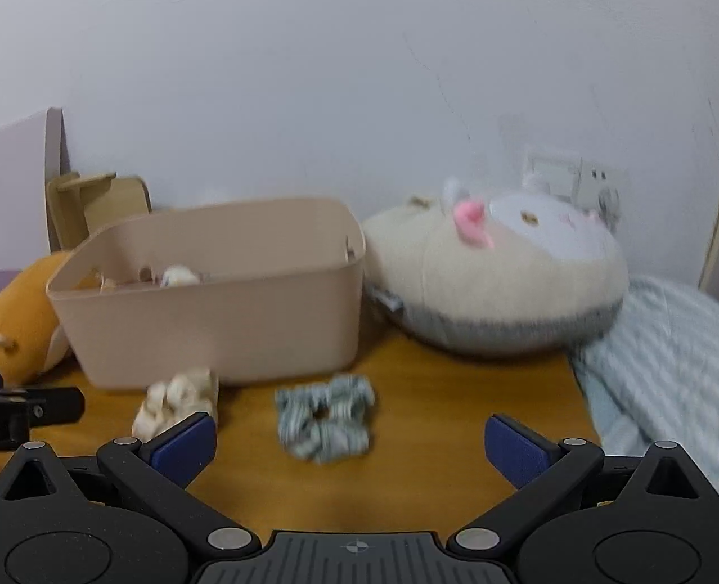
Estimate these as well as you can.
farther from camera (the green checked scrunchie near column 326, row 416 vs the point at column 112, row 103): the point at column 112, row 103
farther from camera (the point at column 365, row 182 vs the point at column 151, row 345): the point at column 365, row 182
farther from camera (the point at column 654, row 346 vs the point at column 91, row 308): the point at column 654, row 346
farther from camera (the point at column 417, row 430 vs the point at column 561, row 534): the point at column 417, row 430
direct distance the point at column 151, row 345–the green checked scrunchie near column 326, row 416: 15.8 cm
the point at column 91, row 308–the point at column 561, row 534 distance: 34.4 cm
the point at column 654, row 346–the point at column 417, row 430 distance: 29.5 cm
